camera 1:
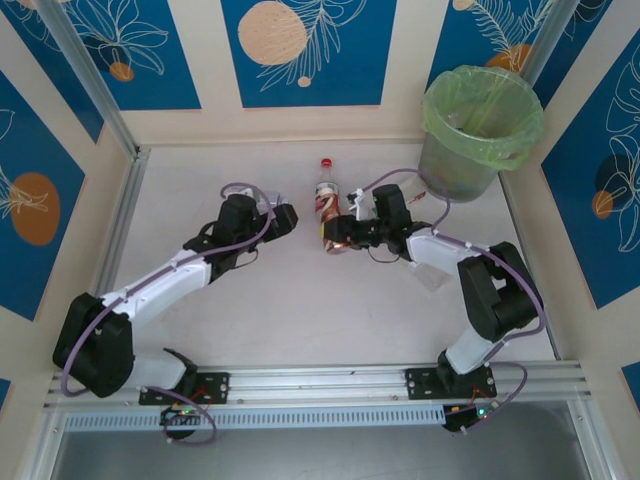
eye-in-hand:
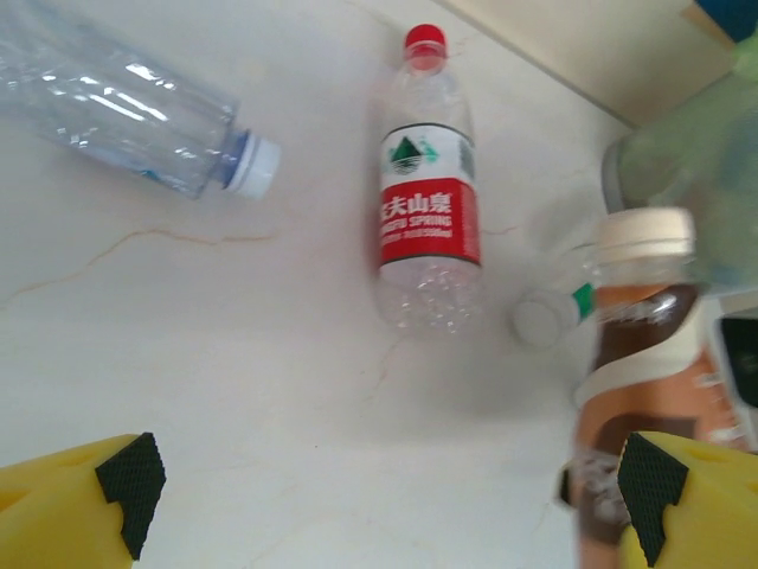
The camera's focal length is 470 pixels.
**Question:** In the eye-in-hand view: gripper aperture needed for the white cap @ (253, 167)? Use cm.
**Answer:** About 1.7 cm, judging by the image.

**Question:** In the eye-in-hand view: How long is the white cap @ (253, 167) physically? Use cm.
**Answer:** I'd say 3.1 cm.

